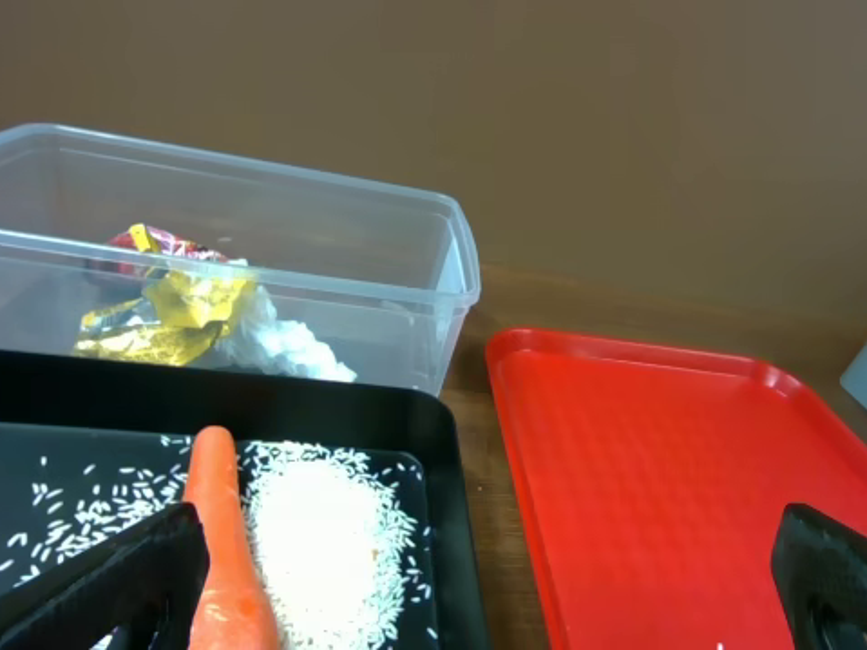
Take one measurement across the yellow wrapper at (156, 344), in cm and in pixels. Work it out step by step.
Real size ≈ 7.3 cm
Endpoints: (76, 347), (212, 343)
Size in pixels = √((212 - 76)² + (347 - 343)²) = 136 px
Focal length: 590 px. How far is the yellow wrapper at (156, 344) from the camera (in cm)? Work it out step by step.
Depth = focal length × real size / size in pixels = 590 × 7.3 / 136 = 31.7 cm
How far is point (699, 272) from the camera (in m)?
0.677
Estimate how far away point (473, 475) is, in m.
0.356
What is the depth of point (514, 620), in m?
0.279
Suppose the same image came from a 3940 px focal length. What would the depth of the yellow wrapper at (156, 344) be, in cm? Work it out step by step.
Depth = focal length × real size / size in pixels = 3940 × 7.3 / 136 = 211.5 cm
